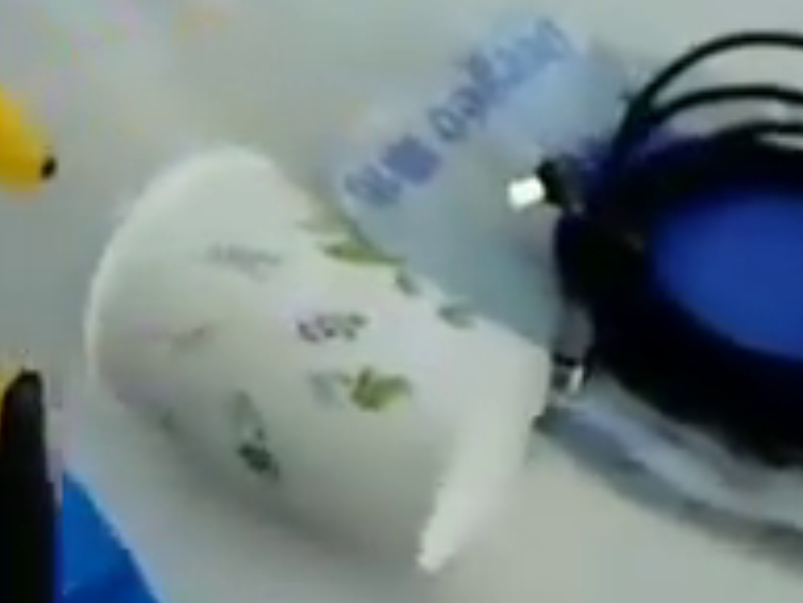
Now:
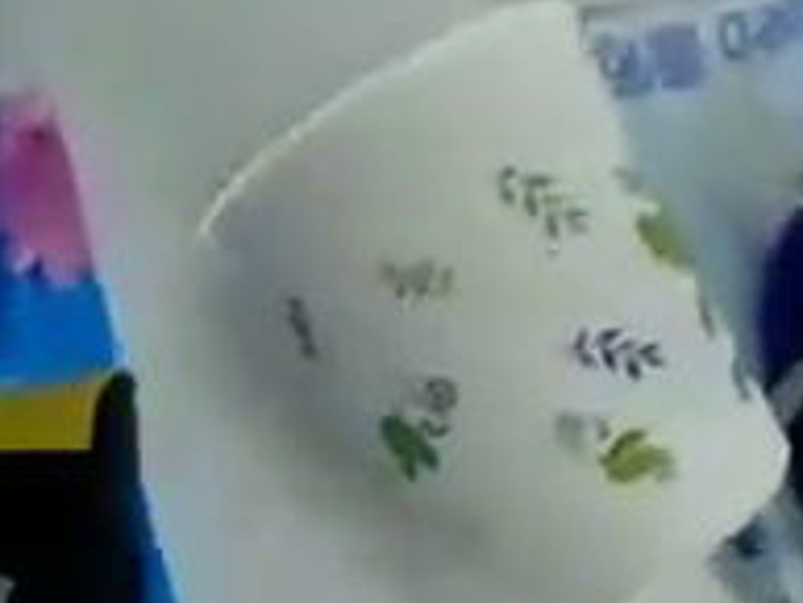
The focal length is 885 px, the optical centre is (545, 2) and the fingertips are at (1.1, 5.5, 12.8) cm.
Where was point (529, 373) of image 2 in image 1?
[278, 363]
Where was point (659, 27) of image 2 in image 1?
[386, 149]
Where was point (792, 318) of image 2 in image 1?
[570, 285]
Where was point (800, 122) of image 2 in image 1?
[531, 154]
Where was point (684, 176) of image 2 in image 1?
[443, 232]
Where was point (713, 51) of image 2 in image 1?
[435, 142]
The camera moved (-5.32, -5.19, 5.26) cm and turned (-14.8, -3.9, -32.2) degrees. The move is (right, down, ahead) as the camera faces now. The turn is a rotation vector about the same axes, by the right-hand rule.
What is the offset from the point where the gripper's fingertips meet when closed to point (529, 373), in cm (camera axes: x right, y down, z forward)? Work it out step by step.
Same point in image 1: (278, 363)
Lens distortion: noticeable, but triangulation still works here
With the camera's turn undone = (278, 363) rotated by (14.8, 3.9, 32.2) degrees = (270, -41)
Disparity in y = -41 - 373 = -414 px
Pixels from centre = -41 - 2 = -43 px
Depth = (focal length * move down - pixels from centre * move ahead) / disparity = (885 * (-5.19) - (-43) * 5.26) / (-414) = (-4593.15 - (-226.18)) / (-414) = -4366.97 / (-414) = 10.5 cm
Right of the camera ~ -0.2 cm
Down from the camera ~ 4.7 cm
Offset = (right, down, depth) - fingertips = (-0.2, 4.7, 10.5) - (1.1, 5.5, 12.8) = (-1.3, -0.8, -2.3) cm
Between the fingers? yes
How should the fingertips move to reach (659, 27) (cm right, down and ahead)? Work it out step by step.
Same point in image 1: (386, 149)
Lens distortion: small
With the camera's turn undone = (386, 149) rotated by (14.8, 3.9, 32.2) degrees = (454, -160)
Disparity in x = 454 - 659 = -205 px
Pixels from centre = 454 - 545 = -91 px
Depth = (focal length * move right - pixels from centre * move ahead) / disparity = (885 * (-5.32) - (-91) * 5.26) / (-205) = (-4708.2 - (-478.66)) / (-205) = -4229.54 / (-205) = 20.6 cm
Right of the camera = (x - centre x) * depth / focal length = (659 - 545) * 20.6 / 885 = 2.7 cm
Down from the camera = (y - centre y) * depth / focal length = (27 - 2) * 20.6 / 885 = 0.6 cm
Offset = (right, down, depth) - fingertips = (2.7, 0.6, 20.6) - (1.1, 5.5, 12.8) = (1.6, -4.9, 7.8) cm
Between the fingers? no
